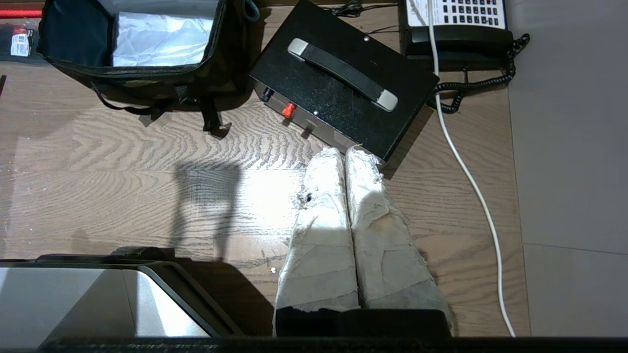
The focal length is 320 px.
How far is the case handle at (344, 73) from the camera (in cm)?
52.2
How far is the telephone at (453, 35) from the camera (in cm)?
60.3
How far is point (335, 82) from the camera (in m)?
0.508
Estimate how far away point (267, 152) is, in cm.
64.8
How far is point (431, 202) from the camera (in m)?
0.623
